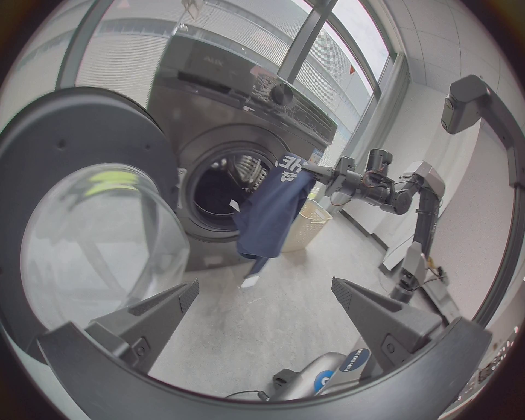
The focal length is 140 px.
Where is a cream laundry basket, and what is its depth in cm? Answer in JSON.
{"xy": [301, 235], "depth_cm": 95.2}
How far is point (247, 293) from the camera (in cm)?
65.6
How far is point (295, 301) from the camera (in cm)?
71.2
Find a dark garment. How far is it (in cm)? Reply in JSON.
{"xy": [265, 219], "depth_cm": 31.5}
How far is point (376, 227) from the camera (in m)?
1.97
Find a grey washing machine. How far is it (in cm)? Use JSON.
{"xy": [228, 117], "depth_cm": 29.6}
